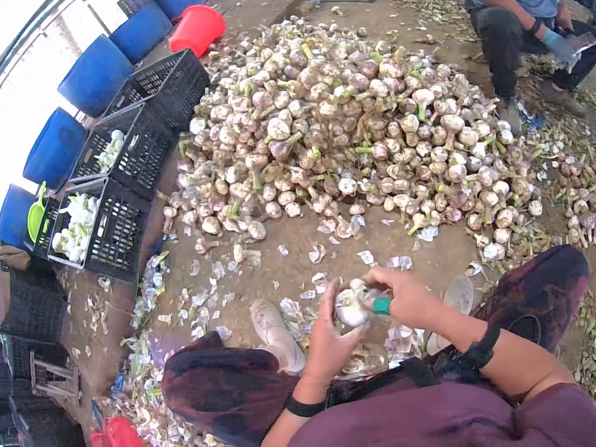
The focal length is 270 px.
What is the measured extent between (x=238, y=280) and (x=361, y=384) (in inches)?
22.02

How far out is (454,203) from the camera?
27.03 inches

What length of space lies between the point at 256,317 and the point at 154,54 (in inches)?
78.24

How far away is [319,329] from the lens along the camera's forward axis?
346 millimetres

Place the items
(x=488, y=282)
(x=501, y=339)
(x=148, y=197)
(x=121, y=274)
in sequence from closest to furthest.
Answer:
(x=501, y=339) < (x=488, y=282) < (x=121, y=274) < (x=148, y=197)

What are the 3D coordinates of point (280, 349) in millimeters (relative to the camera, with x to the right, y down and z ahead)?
(-49, 307, 610)

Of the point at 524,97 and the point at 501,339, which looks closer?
the point at 501,339

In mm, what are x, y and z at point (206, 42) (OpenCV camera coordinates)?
(-532, -1003, 1186)

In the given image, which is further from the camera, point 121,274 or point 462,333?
point 121,274

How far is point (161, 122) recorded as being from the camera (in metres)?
0.860

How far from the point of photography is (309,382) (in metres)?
0.319

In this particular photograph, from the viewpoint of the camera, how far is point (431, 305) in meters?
0.293

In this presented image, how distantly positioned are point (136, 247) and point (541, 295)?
1091 millimetres

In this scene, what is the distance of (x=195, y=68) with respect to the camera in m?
0.936

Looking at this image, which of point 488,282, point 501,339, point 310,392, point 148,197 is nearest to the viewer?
point 501,339

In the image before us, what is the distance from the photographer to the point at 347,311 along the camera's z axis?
36.1cm

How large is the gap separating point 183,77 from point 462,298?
4.019 ft

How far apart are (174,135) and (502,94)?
4.280 feet

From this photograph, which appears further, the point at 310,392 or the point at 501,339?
the point at 310,392

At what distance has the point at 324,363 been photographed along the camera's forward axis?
325 millimetres

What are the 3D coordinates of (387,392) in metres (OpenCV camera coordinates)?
(0.114, 0.225, 0.293)

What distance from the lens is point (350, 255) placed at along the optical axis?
0.777m

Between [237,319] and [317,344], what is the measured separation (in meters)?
0.496
